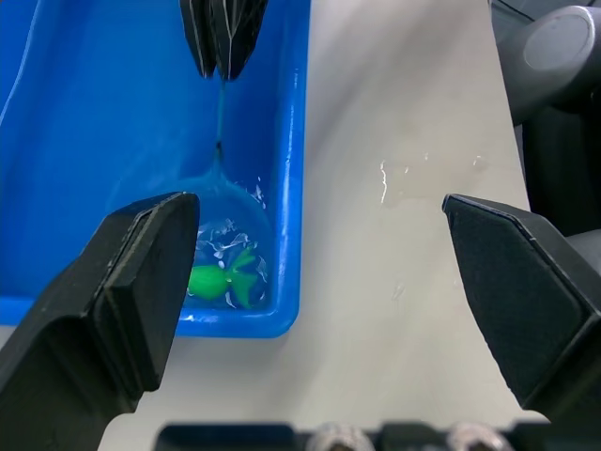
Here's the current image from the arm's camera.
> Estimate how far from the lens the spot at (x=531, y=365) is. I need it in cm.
6.4 centimeters.
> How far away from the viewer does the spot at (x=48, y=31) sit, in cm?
23.3 centimeters.
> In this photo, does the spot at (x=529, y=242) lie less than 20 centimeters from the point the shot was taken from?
Yes.
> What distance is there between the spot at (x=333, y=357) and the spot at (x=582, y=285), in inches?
5.8 inches.
